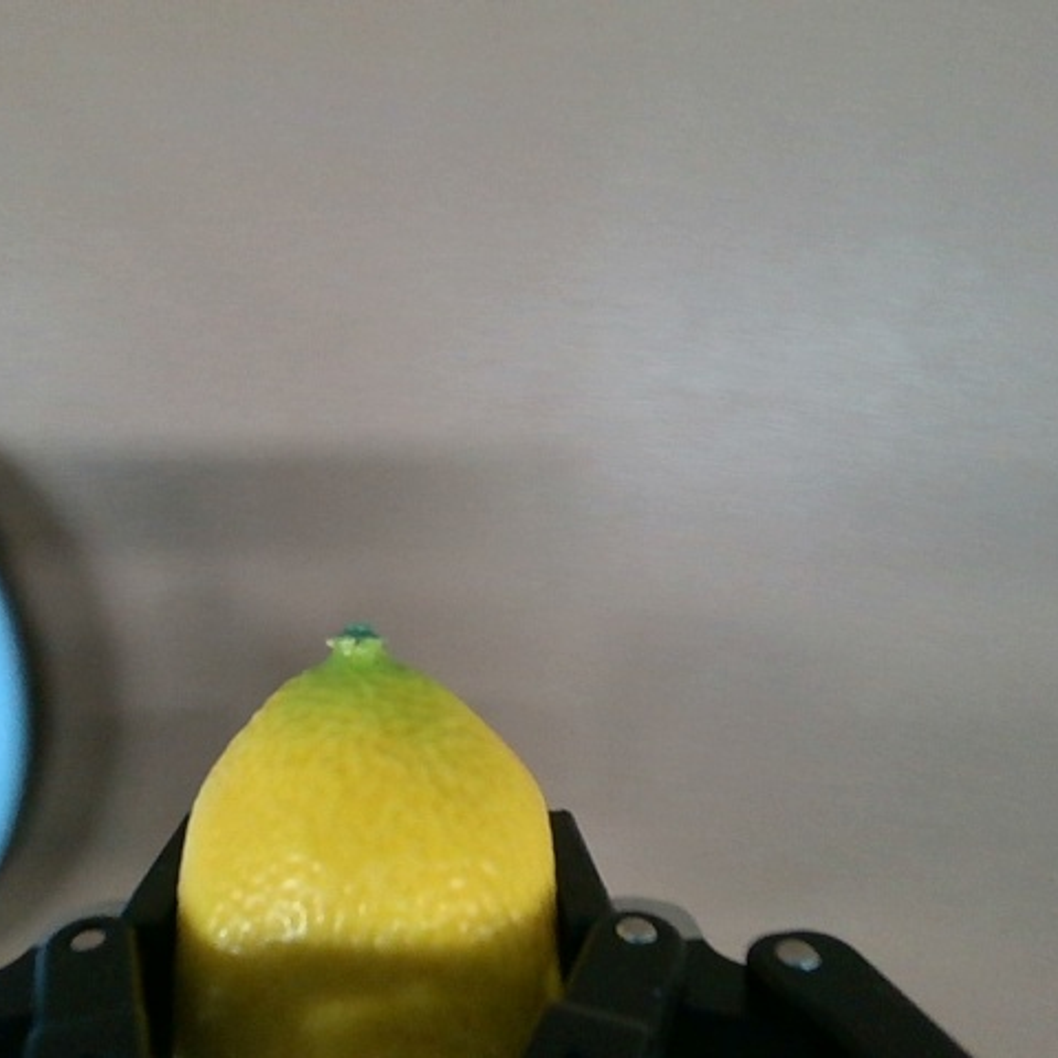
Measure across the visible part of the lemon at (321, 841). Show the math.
True size ≈ 5.3 cm
Endpoints: (186, 841), (549, 841)
Apparent size = 549 − 186 = 363 px
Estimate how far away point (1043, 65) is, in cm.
22.1
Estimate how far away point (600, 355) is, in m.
0.237
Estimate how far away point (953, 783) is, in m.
0.245
